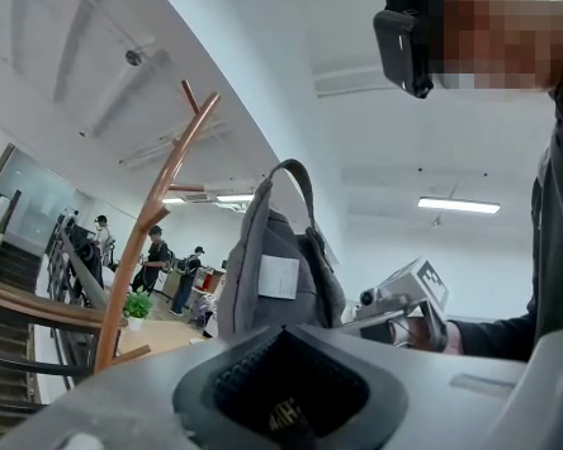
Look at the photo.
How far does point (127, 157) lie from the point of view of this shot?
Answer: 3.98 metres.
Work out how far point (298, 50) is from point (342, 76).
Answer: Roughly 0.55 metres in a straight line.
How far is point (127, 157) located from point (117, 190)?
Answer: Close to 1.05 metres.
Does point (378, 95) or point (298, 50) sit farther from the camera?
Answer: Point (378, 95), it's more distant.
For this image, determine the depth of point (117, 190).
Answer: It's roughly 4.32 metres from the lens.
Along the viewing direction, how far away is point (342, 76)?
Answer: It's 1.70 metres away.
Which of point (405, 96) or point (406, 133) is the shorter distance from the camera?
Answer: The nearer one is point (405, 96).
